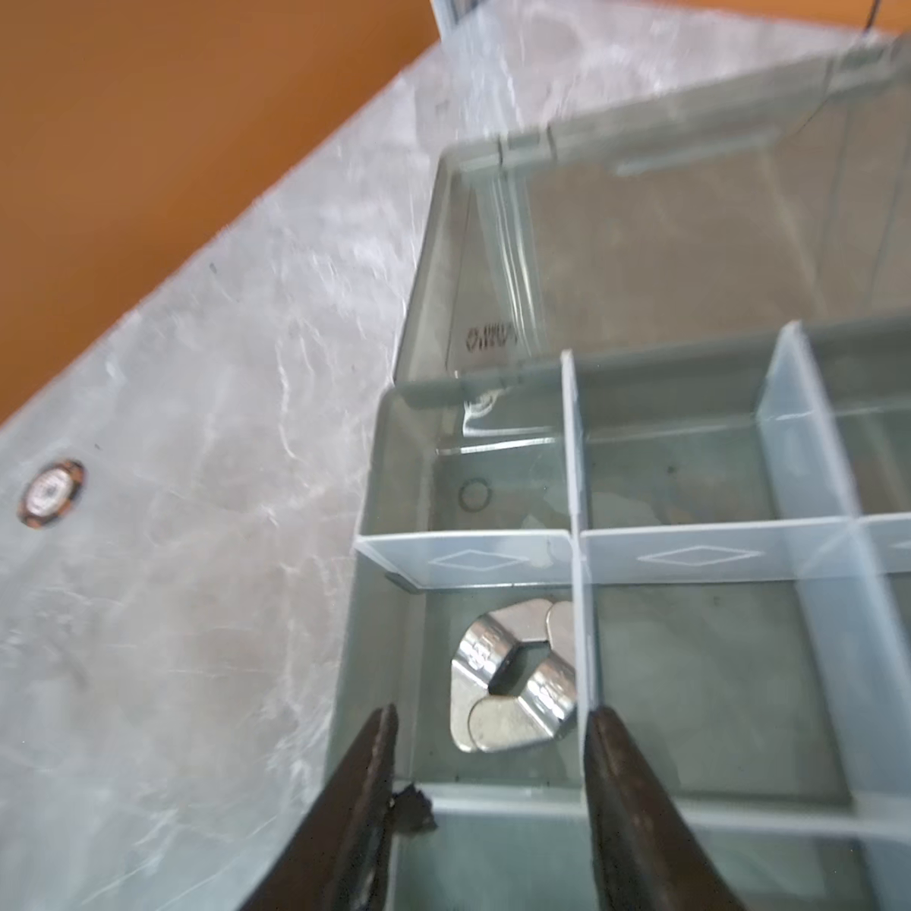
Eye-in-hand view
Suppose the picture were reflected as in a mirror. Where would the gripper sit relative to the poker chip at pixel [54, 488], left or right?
left
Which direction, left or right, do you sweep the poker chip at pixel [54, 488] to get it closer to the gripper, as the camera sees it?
right
